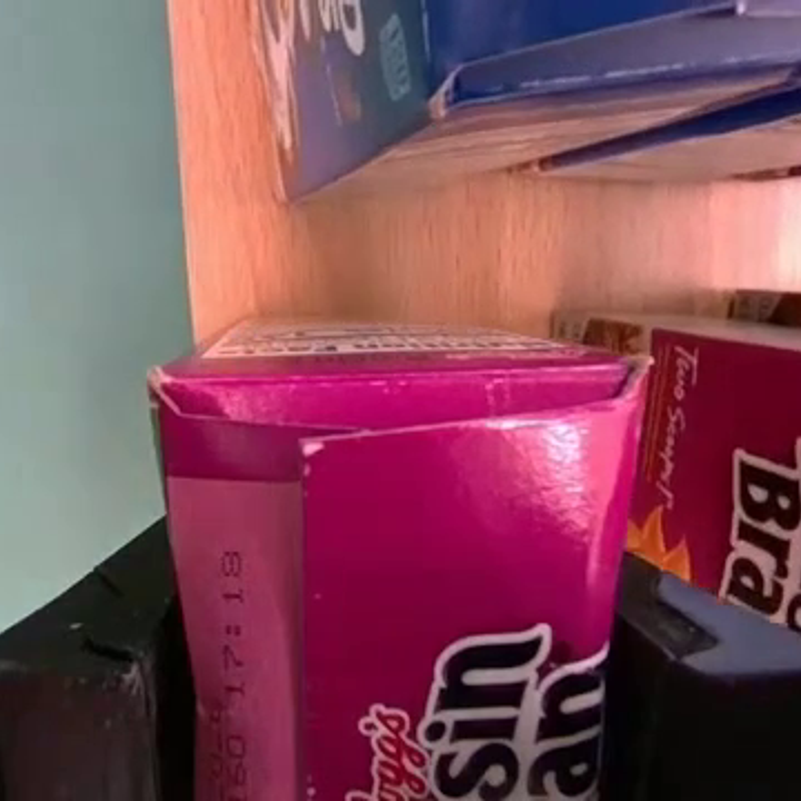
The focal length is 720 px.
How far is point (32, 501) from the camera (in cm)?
24.8
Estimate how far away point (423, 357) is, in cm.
6.9
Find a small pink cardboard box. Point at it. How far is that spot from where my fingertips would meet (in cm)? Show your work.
Where the fingertips would meet: at (373, 525), depth ≈ 10.9 cm
Small pink cardboard box: at (408, 566), depth ≈ 5.9 cm
Ahead = object depth - fingertip depth = 5.9 - 10.9 = -5.0 cm
Right of the fingertips ≈ -0.2 cm
Down from the fingertips ≈ -0.5 cm
Straight-line distance = √(ahead² + right² + down²) = √((-5.0)² + (-0.2)² + (-0.5)²) = 5.0 cm
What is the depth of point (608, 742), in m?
0.068
